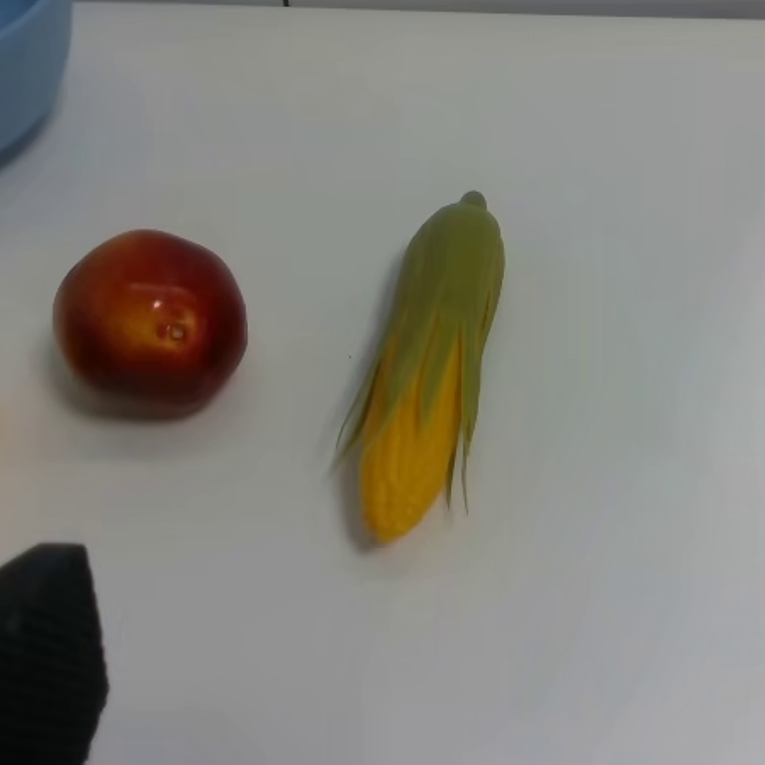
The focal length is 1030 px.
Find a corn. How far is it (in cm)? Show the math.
Pixel: (428, 367)
Edges: (374, 359), (481, 377)
Size in pixels = sqrt((481 - 374)^2 + (377 - 359)^2) = 109 px
True size: about 4.9 cm
Depth = focal length * true size / size in pixels = 1030 * 4.9 / 109 = 46.3 cm
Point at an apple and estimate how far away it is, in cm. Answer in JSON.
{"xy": [150, 324], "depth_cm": 41.7}
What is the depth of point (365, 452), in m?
0.421
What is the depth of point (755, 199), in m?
0.586
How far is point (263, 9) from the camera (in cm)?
67.6
